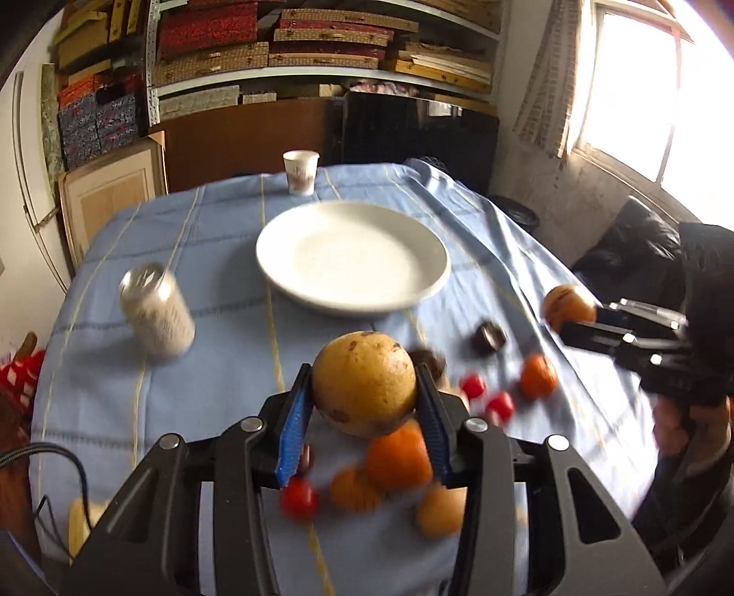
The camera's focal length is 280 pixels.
Smaller in real life: the large orange at column 569, row 300 or the paper cup?
the large orange
Is the 21 mm finger gap too small to fit the yellow round fruit at column 363, row 377? (yes/no)
yes
If a person carried the yellow round fruit at column 363, row 377 to the large orange at column 569, row 300, would they be moving it farther from the camera or closer to the camera?
farther
Which way, left or right, should the large orange at column 569, row 300 be dragged across the image to reach the paper cup?
left
